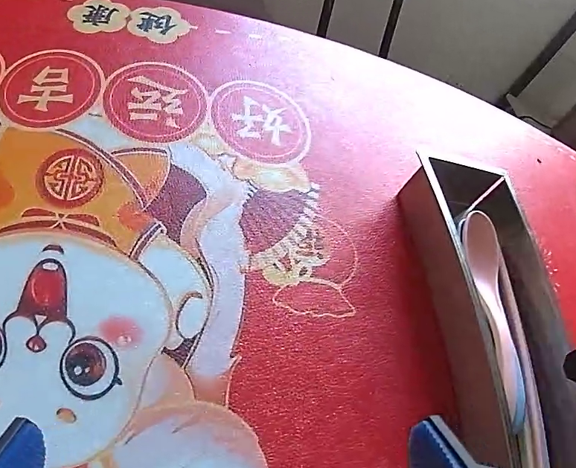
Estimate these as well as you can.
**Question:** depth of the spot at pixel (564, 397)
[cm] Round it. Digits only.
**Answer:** 26

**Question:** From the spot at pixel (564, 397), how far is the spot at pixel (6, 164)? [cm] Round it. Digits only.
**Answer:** 38

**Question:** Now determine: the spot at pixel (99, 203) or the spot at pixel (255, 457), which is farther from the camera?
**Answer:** spot at pixel (99, 203)

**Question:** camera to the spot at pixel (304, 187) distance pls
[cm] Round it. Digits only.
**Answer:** 30

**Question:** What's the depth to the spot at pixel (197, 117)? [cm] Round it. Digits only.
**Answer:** 30

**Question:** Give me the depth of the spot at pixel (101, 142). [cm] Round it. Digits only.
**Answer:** 26

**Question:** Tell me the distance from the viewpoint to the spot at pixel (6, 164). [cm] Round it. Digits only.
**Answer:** 22

